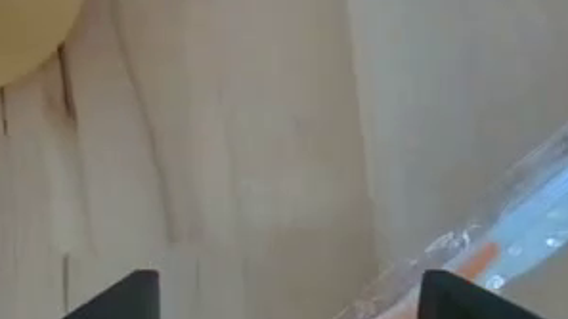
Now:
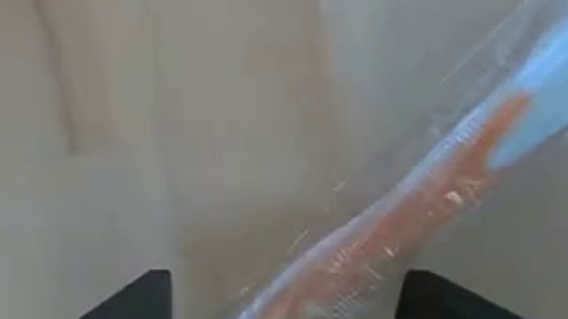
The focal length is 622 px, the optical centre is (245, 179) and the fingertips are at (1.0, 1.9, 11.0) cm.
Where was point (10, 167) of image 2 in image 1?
[122, 245]
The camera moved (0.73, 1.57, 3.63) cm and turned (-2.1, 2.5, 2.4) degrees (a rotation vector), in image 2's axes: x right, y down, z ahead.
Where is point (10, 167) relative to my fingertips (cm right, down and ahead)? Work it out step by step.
Match in image 1: (122, 245)
Lens distortion: small
With the camera's turn undone = (122, 245) rotated by (2.1, -2.5, -2.4) degrees = (96, 228)
Parallax in x = 96 - 10 = 86 px
Pixels from centre = 96 - 245 = -149 px
Depth = (focal length * move right - pixels from centre * move ahead) / parallax = (622 * 0.73 - (-149) * 3.63) / 86 = (454.06 - (-540.87)) / 86 = 994.93 / 86 = 11.6 cm
Right of the camera = (x - centre x) * depth / focal length = (10 - 245) * 11.6 / 622 = -4.4 cm
Down from the camera = (y - centre y) * depth / focal length = (167 - 179) * 11.6 / 622 = -0.2 cm
Offset = (right, down, depth) - fingertips = (-4.4, -0.2, 11.6) - (1.0, 1.9, 11.0) = (-5.4, -2.1, 0.6) cm
Would the fingertips close on that exact spot? no
